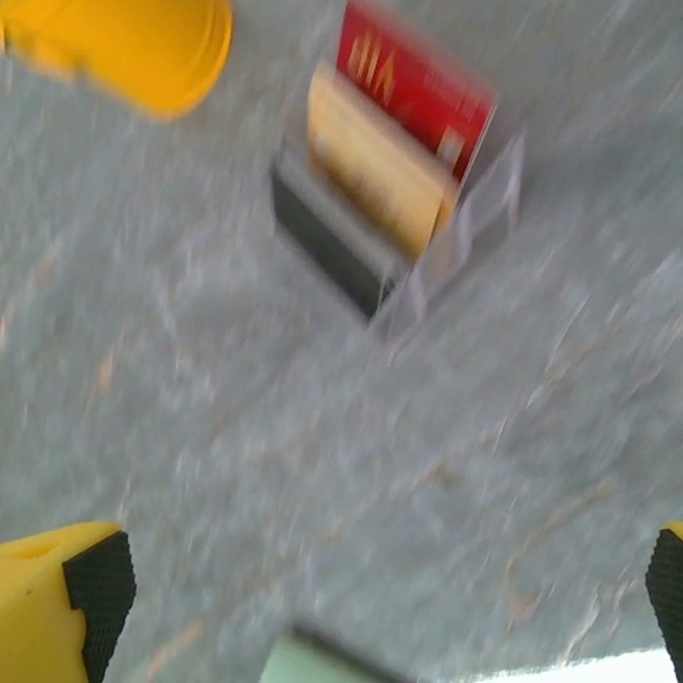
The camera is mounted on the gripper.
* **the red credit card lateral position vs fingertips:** Right by 15 mm.
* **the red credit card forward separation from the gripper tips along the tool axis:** 172 mm.
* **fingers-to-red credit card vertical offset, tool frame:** Up by 65 mm.
